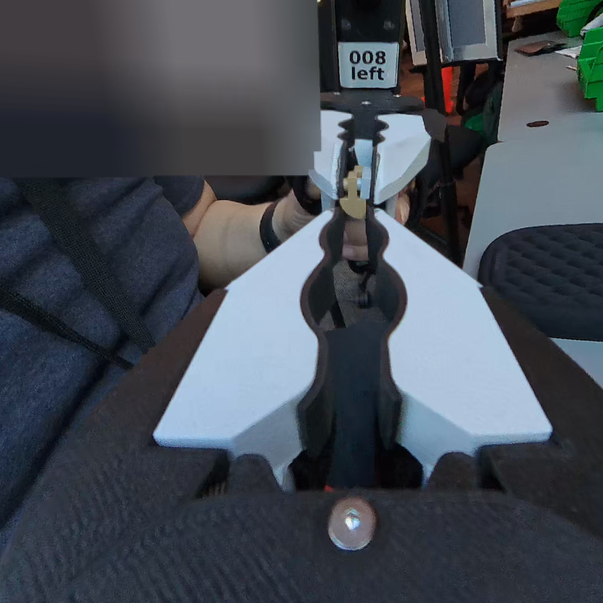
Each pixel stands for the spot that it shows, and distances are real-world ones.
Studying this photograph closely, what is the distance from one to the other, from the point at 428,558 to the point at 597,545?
0.021 metres

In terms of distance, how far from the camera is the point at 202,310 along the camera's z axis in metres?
0.095

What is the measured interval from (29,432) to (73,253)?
0.291 ft

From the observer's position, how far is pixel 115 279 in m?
0.250

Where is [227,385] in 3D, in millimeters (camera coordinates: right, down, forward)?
(-12, 14, 78)

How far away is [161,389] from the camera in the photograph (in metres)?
0.079

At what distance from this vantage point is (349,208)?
0.471ft

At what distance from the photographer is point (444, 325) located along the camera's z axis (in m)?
0.083

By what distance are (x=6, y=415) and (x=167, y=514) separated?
181 millimetres

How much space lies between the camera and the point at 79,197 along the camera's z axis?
25.3 centimetres

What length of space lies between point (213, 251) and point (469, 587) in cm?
37.4

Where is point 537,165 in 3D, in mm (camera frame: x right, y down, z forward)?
(307, -178, 460)

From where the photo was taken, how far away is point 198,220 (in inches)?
16.38

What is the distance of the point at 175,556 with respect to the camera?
0.055 m

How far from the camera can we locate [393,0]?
0.208 metres

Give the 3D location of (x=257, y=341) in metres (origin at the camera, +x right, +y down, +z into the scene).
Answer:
(-0.008, 0.007, 0.085)
